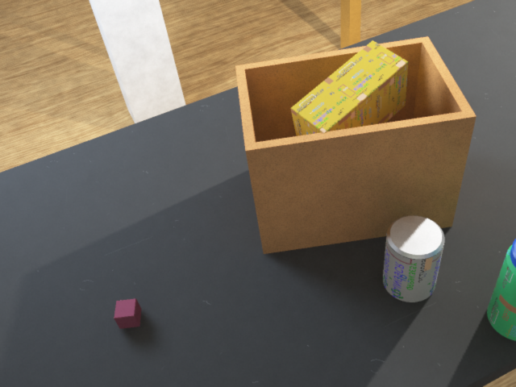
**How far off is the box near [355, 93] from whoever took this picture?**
About 29.1 inches

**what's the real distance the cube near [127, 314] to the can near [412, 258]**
About 15.8 inches

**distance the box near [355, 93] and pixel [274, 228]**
About 9.1 inches

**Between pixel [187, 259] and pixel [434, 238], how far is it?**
About 15.0 inches

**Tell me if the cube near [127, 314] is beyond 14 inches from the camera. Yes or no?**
Yes

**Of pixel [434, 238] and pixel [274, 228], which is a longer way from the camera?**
Pixel [274, 228]

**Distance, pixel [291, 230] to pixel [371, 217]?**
About 4.8 inches

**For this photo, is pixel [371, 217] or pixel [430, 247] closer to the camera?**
Pixel [430, 247]

